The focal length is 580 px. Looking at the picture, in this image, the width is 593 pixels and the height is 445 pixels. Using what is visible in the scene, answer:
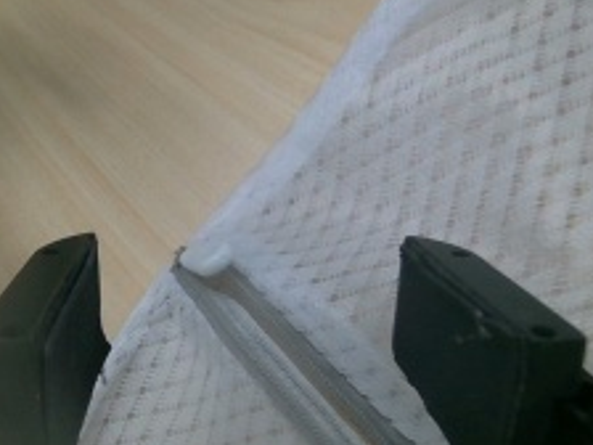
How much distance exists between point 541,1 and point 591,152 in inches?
1.62

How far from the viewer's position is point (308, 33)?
0.198 meters

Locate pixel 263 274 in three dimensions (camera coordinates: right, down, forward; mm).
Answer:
(-9, 14, 157)

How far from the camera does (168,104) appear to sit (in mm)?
200

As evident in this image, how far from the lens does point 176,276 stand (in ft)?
0.544

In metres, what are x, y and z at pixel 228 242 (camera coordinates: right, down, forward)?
(-0.020, 0.006, 0.165)

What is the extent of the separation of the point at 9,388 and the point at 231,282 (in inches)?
3.78

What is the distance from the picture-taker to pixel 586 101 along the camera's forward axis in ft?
0.479

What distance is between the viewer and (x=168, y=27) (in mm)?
216

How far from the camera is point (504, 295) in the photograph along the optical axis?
3.21 inches

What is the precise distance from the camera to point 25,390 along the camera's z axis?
6.5 centimetres

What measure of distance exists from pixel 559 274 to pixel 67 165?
0.516 ft

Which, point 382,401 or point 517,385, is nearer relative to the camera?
point 517,385

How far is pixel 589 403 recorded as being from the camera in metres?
0.072

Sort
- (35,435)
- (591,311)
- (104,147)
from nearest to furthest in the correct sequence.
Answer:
(35,435), (591,311), (104,147)

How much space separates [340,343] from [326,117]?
2.40 inches

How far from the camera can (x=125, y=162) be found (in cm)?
19.4

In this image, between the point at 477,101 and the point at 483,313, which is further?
the point at 477,101

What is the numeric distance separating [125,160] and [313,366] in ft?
0.323

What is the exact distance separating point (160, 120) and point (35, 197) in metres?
0.054

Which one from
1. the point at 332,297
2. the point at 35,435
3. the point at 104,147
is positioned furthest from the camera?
the point at 104,147

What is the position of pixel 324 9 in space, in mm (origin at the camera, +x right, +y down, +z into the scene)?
(8, -72, 201)

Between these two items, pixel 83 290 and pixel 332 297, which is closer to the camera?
pixel 83 290
